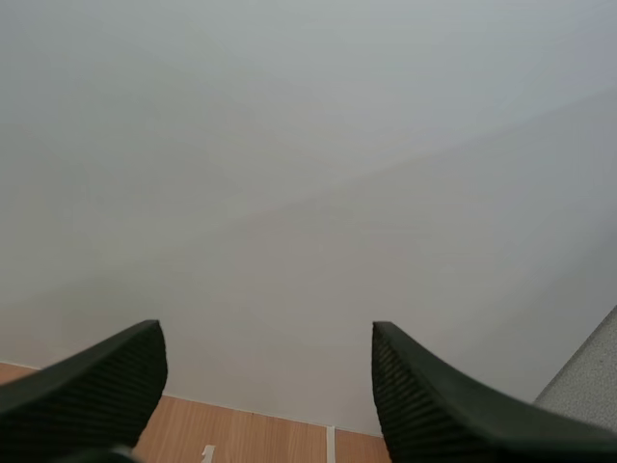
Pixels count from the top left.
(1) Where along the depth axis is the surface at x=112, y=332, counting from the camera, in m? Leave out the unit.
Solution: 0.463
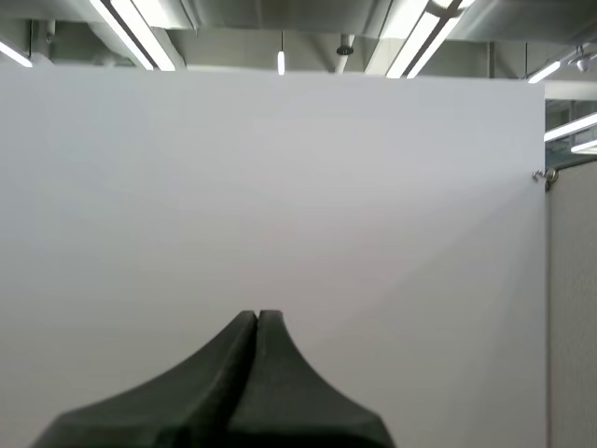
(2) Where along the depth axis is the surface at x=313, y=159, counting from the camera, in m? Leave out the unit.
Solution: 0.571
